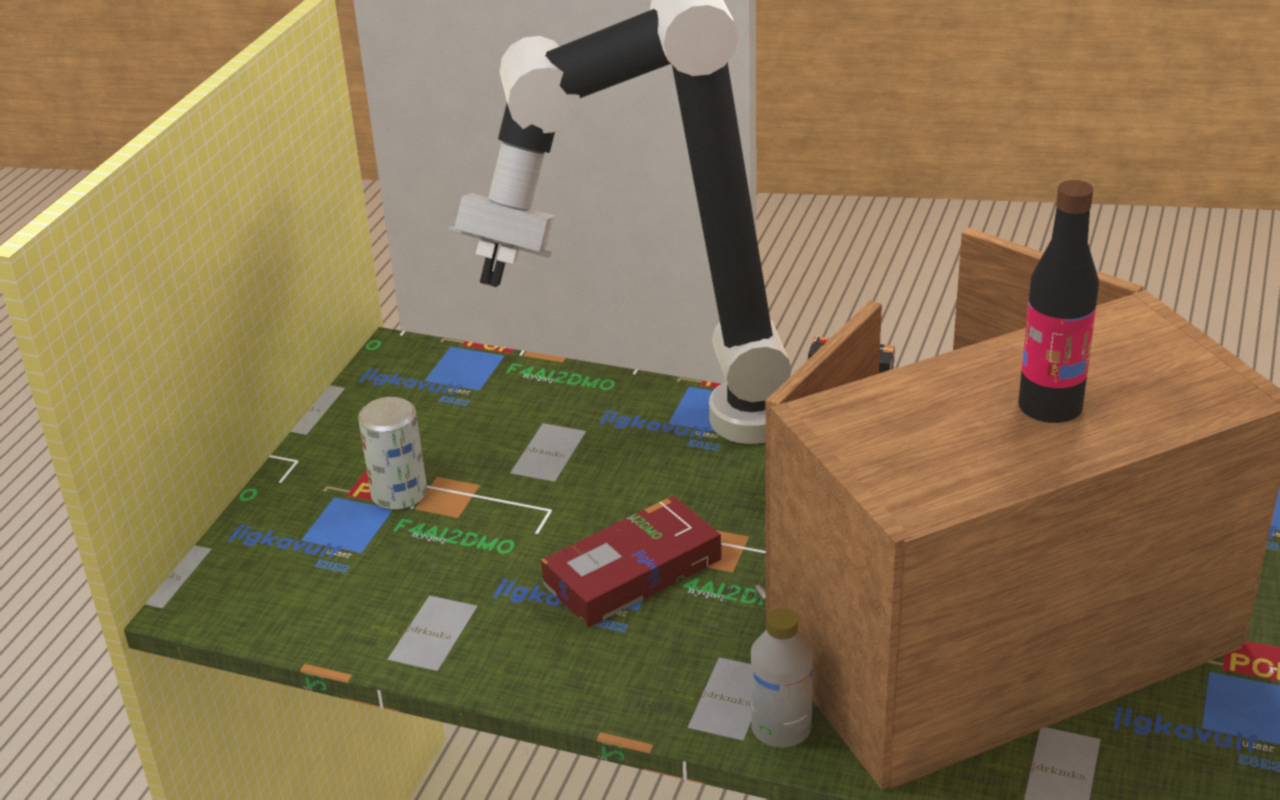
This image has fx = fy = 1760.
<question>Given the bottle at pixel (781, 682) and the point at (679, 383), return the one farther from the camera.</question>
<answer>It's the point at (679, 383).</answer>
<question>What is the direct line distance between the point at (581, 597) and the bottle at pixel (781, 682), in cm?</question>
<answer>Best guess: 28 cm.</answer>
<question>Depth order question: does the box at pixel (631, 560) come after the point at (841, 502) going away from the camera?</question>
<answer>Yes</answer>
